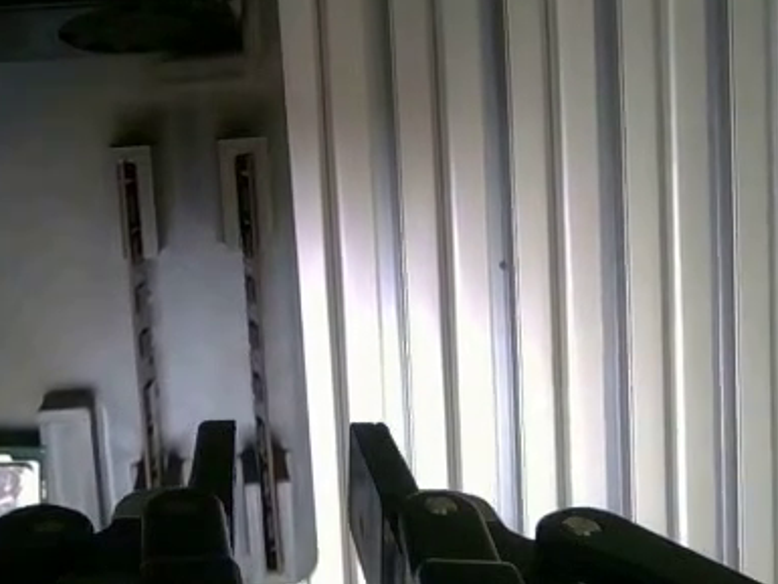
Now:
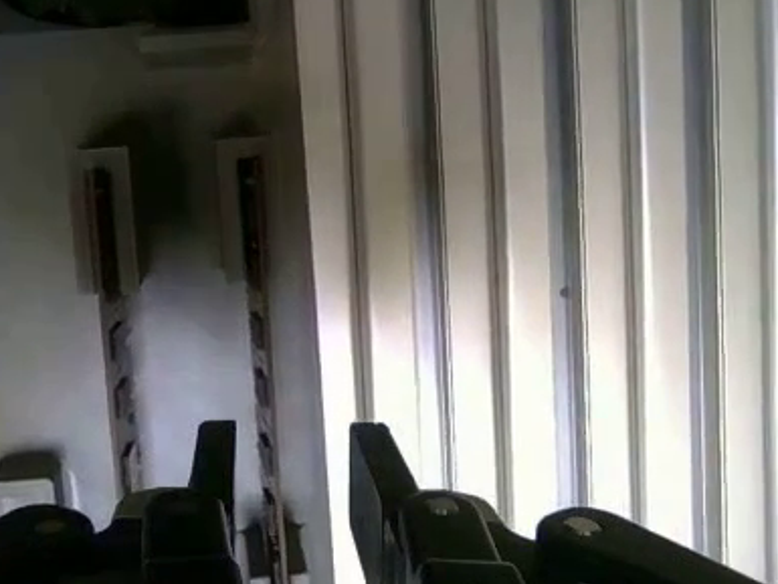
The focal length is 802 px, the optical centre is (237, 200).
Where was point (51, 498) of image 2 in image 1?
[87, 427]
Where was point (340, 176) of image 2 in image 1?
[318, 169]
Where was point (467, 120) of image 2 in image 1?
[420, 123]
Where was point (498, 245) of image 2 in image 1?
[445, 225]
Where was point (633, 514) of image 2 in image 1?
[557, 443]
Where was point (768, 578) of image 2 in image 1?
[669, 497]
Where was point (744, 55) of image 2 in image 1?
[646, 71]
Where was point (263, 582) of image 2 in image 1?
[255, 489]
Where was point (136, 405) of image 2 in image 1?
[155, 351]
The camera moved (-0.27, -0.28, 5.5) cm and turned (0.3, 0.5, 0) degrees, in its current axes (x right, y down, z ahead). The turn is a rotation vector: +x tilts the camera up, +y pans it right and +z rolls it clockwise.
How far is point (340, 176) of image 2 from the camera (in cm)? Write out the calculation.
In image 1: (318, 169)
Lens distortion: small
Without the rotation = (318, 169) rotated by (-0.3, -0.5, 0) degrees = (311, 173)
Parallax in x = 311 - 340 = -29 px
Pixels from centre = 311 - 237 = 74 px
Depth = (focal length * move right - pixels from centre * move ahead) / parallax = (802 * (-0.27) - 74 * 5.5) / (-29) = (-216.54 - 407) / (-29) = -623.54 / (-29) = 21.5 cm
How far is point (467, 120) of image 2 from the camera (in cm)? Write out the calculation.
In image 1: (420, 123)
Lens distortion: small
Without the rotation = (420, 123) rotated by (-0.3, -0.5, 0) degrees = (413, 127)
Parallax in x = 413 - 467 = -54 px
Pixels from centre = 413 - 237 = 176 px
Depth = (focal length * move right - pixels from centre * move ahead) / parallax = (802 * (-0.27) - 176 * 5.5) / (-54) = (-216.54 - 968) / (-54) = -1184.54 / (-54) = 21.9 cm
